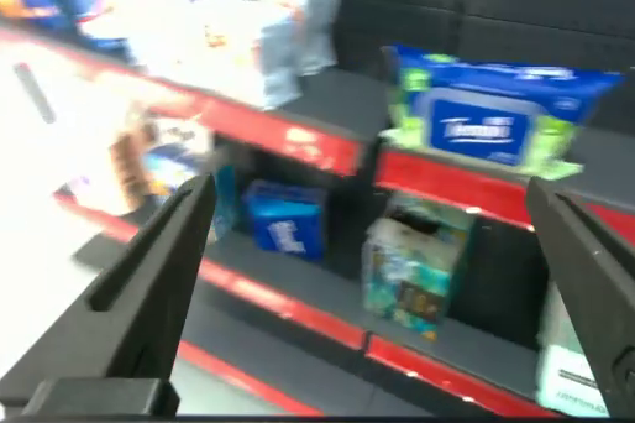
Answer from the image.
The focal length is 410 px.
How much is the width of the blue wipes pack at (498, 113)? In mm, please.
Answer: I'd say 94 millimeters.
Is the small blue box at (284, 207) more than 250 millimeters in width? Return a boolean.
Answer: False
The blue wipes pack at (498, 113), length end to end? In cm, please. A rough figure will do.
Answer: Looks like 18 centimeters.
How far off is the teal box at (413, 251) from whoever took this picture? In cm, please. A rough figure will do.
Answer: Roughly 62 centimeters.
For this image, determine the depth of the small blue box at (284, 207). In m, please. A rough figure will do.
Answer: That's 0.81 meters.
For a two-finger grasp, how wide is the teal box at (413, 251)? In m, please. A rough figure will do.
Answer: Looks like 0.15 meters.
